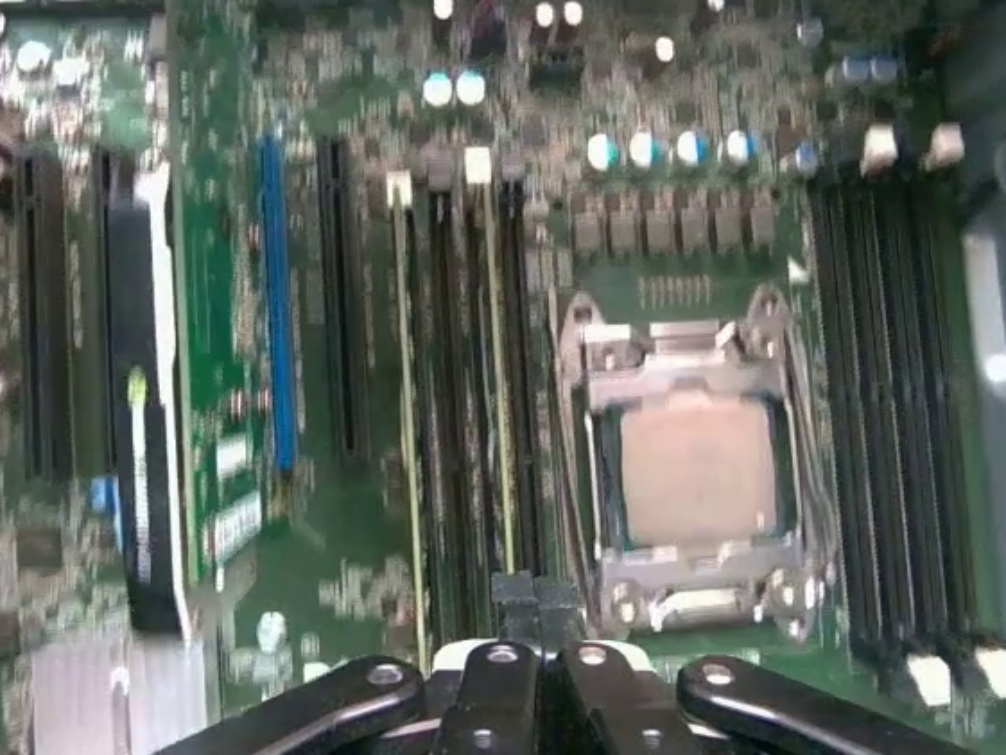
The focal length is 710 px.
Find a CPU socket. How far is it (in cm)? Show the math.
Location: (693, 463)
Edges: (679, 321), (719, 623)
Apparent size = sqrt((719 - 679)**2 + (623 - 321)**2) = 305 px
Physical size ~ 8.6 cm
Depth = focal length * physical size / apparent size = 710 * 8.6 / 305 = 20.0 cm
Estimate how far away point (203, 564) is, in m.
0.132
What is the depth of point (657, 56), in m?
0.209
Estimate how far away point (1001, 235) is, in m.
0.206
